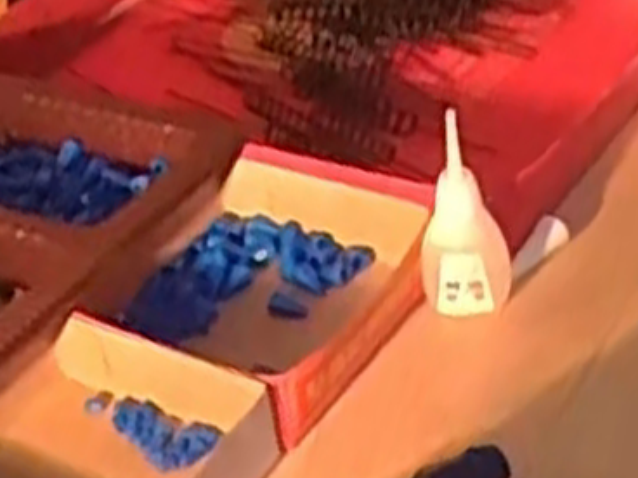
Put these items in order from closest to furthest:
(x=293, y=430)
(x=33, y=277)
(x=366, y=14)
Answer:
(x=293, y=430) < (x=33, y=277) < (x=366, y=14)

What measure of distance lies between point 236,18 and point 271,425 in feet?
1.086

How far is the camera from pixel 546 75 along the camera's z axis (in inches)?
27.98

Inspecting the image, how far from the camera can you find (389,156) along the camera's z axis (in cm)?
64.3

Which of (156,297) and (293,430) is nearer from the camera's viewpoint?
(293,430)

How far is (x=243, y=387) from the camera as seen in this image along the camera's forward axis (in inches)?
19.43

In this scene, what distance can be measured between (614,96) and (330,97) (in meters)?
0.145

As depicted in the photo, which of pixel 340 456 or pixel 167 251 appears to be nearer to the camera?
pixel 340 456

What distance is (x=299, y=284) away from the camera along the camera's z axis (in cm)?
58.1

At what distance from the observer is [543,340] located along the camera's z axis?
558 millimetres

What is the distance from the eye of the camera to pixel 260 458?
48.7 centimetres

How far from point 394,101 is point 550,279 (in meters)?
0.135

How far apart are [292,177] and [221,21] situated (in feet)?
0.673

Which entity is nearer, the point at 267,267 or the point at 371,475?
the point at 371,475

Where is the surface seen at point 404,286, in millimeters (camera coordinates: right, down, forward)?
(35, 20, 558)

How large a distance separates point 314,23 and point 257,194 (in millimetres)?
154

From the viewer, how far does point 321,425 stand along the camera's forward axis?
52.0 cm

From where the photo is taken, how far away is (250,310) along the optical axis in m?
0.576

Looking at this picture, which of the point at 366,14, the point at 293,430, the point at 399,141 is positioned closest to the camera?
the point at 293,430

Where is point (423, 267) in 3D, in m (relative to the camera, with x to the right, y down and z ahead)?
(0.043, 0.012, 0.552)

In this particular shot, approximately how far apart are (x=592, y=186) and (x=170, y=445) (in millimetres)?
224

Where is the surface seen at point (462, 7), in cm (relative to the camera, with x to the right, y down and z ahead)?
(7.6, -12.3, 71.9)

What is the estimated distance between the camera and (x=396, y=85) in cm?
67.8
